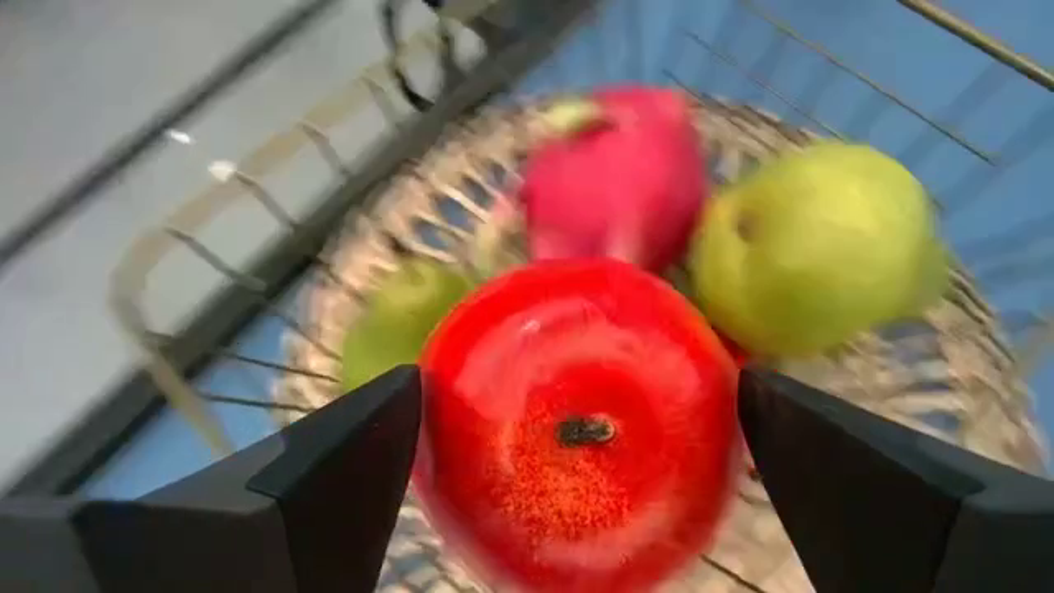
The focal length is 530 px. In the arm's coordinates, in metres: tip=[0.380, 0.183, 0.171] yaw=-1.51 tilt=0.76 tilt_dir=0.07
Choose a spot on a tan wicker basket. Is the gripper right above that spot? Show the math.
Tan wicker basket: at (928, 371)
Where the gripper would land: (580, 394)
Gap right in the image ≈ 0.189 m
Gap up in the image ≈ 0.049 m
Image right, in the arm's axes = (cos(yaw), sin(yaw)) = (cos(-1.51), sin(-1.51)) = (0.061, -0.998)
Image up, in the arm's axes = (-sin(yaw), cos(yaw)) = (0.998, 0.061)
Move = gap right · image right + gap up · image up = 0.189 · (0.061, -0.998) + 0.049 · (0.998, 0.061) = (0.060, -0.186) m
Goal = tip + move = (0.380, 0.183) + (0.060, -0.186) = (0.440, -0.003) m
Length of the move = √(0.060² + (-0.186)²) = 0.195 m
Lined up (within 0.02 m)? 0.195 ≥ 0.02, so no
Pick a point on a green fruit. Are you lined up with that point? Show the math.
Green fruit: at (817, 252)
Where the gripper would land: (580, 394)
Gap right in the image ≈ 0.077 m
Gap up in the image ≈ 0.052 m
Image right, in the arm's axes = (cos(yaw), sin(yaw)) = (cos(-1.51), sin(-1.51)) = (0.061, -0.998)
Image up, in the arm's axes = (-sin(yaw), cos(yaw)) = (0.998, 0.061)
Move = gap right · image right + gap up · image up = 0.077 · (0.061, -0.998) + 0.052 · (0.998, 0.061) = (0.057, -0.074) m
Goal = tip + move = (0.380, 0.183) + (0.057, -0.074) = (0.437, 0.109) m
Length of the move = √(0.057² + (-0.074)²) = 0.093 m
Lined up (within 0.02 m)? 0.093 ≥ 0.02, so no
